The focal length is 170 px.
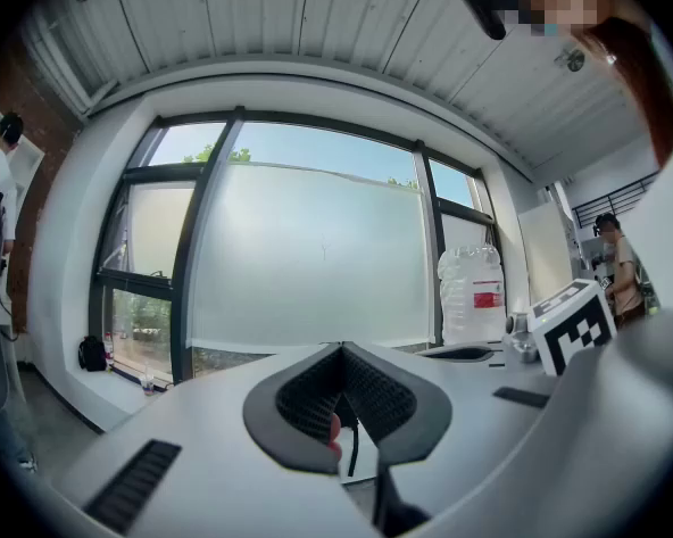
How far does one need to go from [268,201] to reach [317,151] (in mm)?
574

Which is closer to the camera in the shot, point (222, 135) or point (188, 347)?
point (188, 347)

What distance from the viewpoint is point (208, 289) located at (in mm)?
880

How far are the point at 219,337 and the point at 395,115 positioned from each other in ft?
6.821

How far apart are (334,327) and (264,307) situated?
0.431 metres

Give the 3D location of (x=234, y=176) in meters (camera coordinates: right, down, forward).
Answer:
(-0.708, -0.630, 0.991)

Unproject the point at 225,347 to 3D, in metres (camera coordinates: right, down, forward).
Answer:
(-0.640, 0.464, 0.858)

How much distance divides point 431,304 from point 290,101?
1.930 meters

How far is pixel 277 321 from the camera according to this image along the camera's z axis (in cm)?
94.9

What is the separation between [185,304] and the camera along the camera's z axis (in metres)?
0.773

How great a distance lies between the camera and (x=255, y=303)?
3.066ft

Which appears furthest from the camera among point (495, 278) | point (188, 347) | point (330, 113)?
point (330, 113)

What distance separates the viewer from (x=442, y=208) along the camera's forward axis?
4.098 feet

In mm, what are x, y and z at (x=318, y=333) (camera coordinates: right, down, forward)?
(-104, 387, 990)

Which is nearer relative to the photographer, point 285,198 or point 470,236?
point 285,198

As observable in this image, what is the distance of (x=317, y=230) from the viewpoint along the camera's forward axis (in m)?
1.073

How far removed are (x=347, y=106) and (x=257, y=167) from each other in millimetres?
883

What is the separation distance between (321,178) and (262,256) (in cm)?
68.7

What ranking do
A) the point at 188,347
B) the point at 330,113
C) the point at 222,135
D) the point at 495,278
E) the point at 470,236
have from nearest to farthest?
the point at 495,278 → the point at 188,347 → the point at 222,135 → the point at 330,113 → the point at 470,236

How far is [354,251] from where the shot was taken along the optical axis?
1109 mm

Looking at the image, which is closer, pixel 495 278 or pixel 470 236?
pixel 495 278

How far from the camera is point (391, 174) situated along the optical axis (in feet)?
4.205

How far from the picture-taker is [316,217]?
1082 mm
